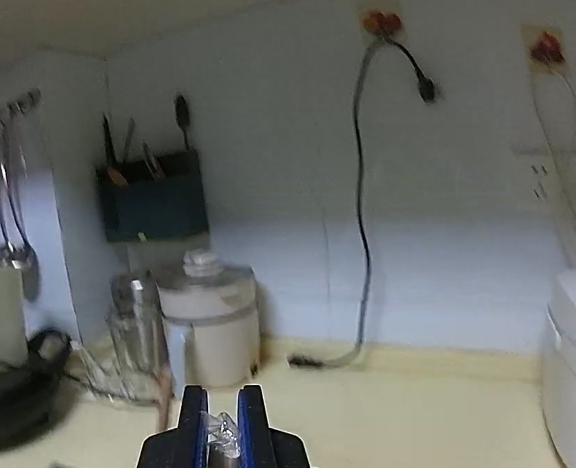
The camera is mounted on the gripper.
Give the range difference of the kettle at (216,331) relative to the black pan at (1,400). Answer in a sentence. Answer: The camera's distance to the kettle at (216,331) is greater than its distance to the black pan at (1,400) by 18.8 cm.
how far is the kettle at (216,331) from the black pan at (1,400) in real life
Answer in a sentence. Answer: Going straight from the black pan at (1,400) to the kettle at (216,331) covers 35.3 cm.
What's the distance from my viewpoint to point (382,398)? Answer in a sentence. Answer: Measured from the camera, point (382,398) is 62.6 cm away.
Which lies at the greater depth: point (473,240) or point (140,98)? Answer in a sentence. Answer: Of point (473,240) and point (140,98), the one farther from the camera is point (140,98).
